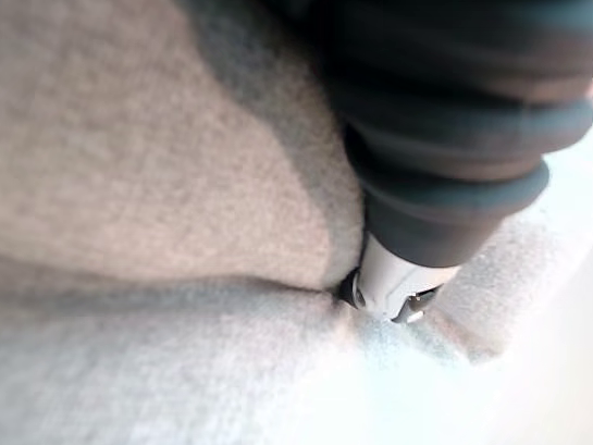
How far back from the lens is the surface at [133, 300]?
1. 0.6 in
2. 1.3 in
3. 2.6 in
3
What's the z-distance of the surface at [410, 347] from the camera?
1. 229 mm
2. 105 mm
2
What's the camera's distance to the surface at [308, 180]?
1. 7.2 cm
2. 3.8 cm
1
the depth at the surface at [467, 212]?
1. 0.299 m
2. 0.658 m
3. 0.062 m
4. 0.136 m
3
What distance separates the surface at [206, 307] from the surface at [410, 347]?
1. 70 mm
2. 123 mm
1
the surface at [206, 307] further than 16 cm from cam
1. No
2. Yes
1
